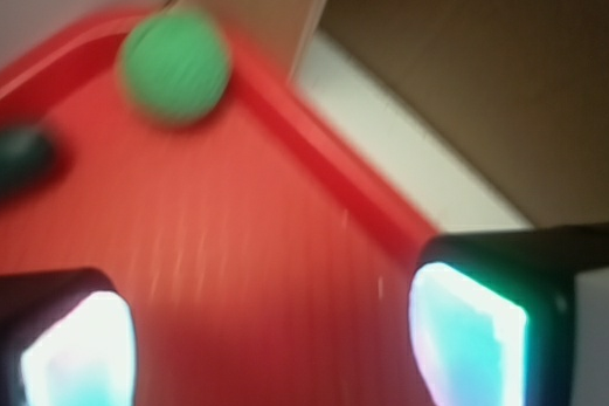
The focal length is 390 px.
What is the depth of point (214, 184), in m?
0.144
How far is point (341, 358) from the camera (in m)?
0.129
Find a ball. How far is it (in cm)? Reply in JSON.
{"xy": [174, 66], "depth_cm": 13.0}
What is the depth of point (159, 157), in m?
0.144
